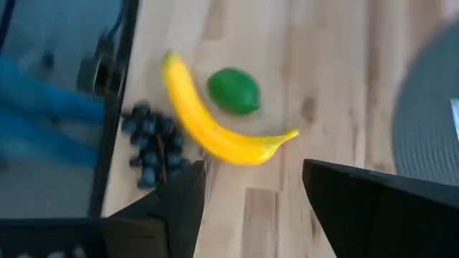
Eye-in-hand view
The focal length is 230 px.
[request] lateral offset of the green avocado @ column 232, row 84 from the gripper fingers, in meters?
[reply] left: 0.013 meters
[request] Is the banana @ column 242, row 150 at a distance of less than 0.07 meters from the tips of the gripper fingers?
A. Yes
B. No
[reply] B.
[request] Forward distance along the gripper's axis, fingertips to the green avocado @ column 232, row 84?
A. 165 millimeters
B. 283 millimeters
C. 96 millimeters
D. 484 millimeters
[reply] A.
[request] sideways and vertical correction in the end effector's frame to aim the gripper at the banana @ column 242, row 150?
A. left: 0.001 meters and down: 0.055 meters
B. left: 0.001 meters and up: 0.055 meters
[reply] A.
